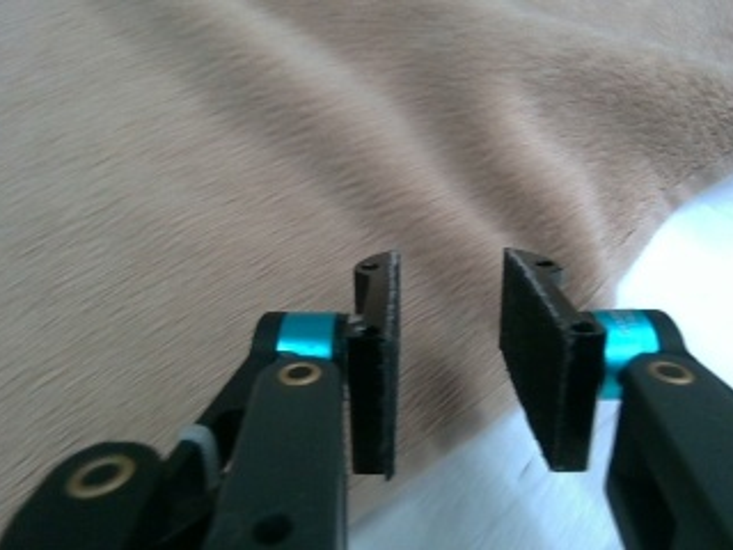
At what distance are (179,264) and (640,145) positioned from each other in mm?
142

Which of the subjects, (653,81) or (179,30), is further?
(179,30)

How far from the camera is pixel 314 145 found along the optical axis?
16.0 centimetres

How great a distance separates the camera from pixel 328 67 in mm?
176

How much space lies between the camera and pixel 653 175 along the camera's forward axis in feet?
0.462

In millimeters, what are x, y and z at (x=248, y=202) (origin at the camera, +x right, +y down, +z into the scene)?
(-35, -22, 153)

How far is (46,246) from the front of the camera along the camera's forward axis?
0.152 m

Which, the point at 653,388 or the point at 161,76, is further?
the point at 161,76

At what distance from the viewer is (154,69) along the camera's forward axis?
18.2 cm

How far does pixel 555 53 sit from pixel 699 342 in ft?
0.340

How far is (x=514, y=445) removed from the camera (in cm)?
11.8

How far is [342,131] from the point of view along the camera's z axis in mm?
160

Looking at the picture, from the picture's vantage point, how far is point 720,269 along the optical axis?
133 mm

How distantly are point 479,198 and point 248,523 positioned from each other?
11.3 centimetres

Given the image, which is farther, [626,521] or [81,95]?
[81,95]

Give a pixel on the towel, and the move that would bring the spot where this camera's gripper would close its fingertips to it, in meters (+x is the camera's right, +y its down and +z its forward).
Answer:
(145,173), offset (-0.086, -0.039, 0.050)

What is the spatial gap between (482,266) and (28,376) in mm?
120

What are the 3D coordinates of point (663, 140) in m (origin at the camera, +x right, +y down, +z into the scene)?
(0.091, -0.041, 0.145)
